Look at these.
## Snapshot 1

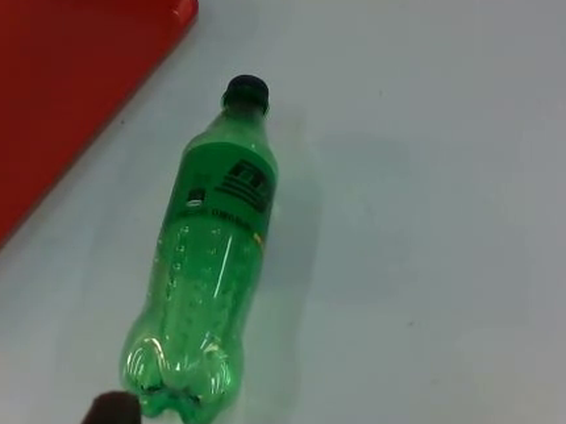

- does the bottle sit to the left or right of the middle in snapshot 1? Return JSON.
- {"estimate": "left"}
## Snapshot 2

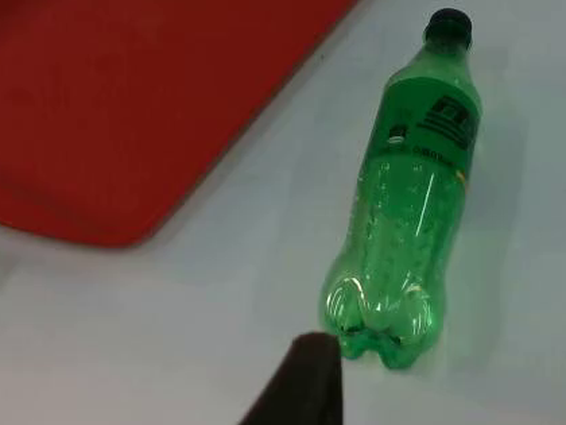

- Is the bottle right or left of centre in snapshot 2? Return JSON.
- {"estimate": "right"}
